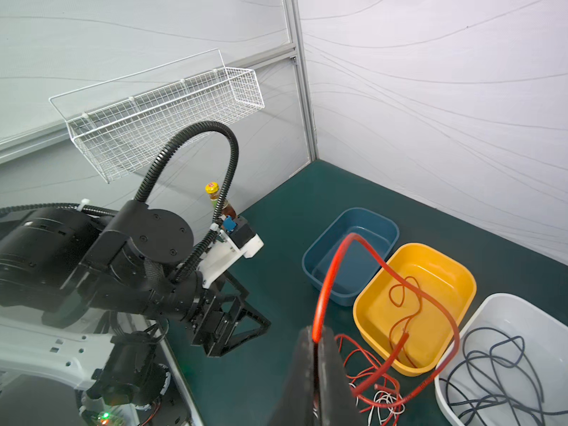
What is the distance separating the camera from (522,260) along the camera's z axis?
51.7 centimetres

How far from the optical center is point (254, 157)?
827 millimetres

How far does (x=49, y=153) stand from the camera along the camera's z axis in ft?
1.791

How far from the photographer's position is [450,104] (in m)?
0.511

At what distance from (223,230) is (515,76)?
58.3cm

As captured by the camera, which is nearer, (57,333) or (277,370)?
(57,333)

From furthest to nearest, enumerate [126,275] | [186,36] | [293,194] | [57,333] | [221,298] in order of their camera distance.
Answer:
[293,194] > [186,36] > [57,333] > [221,298] > [126,275]

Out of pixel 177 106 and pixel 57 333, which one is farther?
pixel 177 106

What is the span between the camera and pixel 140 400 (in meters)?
0.458

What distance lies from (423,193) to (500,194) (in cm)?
19.1

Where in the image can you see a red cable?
[326, 287]

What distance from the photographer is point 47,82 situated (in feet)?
1.633

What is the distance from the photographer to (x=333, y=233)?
64.7cm

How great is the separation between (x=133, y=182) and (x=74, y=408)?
1.477 feet

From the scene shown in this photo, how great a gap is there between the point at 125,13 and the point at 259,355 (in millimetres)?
710

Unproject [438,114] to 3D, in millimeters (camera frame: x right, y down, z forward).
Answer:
(378, -224, 543)

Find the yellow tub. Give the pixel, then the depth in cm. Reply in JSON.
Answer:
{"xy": [442, 272], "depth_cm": 52.2}

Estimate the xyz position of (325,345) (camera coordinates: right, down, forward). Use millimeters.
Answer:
(15, 42, 81)

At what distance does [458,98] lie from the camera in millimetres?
493
